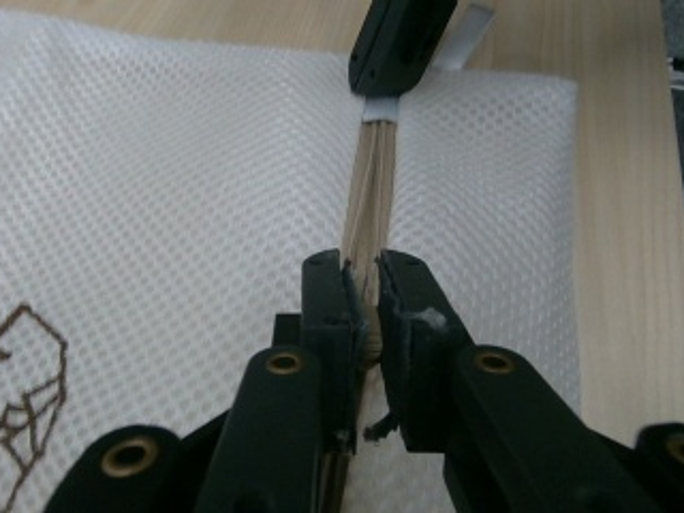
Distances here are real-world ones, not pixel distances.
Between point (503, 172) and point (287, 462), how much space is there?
0.438ft

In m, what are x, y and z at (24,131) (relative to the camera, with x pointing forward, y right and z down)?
(0.166, -0.118, -0.047)

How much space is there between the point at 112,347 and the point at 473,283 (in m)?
0.111

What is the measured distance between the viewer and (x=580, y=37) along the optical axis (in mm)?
204

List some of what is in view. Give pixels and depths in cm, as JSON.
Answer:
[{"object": "zipper", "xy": [372, 191], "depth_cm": 15.8}, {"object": "brown line drawing", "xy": [65, 364], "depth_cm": 13.1}]

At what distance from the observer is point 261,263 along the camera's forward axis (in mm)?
148

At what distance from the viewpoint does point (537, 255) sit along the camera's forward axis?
0.153 metres

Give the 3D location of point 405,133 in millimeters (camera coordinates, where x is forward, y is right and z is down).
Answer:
(166, 22, -44)

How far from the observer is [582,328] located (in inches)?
5.71

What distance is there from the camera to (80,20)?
0.201m

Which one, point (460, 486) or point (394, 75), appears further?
point (394, 75)

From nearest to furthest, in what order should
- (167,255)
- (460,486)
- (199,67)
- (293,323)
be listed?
(460,486), (293,323), (167,255), (199,67)

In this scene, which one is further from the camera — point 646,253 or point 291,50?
point 291,50

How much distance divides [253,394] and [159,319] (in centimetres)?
8.8

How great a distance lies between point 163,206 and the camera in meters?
0.157

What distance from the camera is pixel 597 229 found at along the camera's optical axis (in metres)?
0.161

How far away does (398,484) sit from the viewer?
10.0 centimetres

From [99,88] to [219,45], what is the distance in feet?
0.166
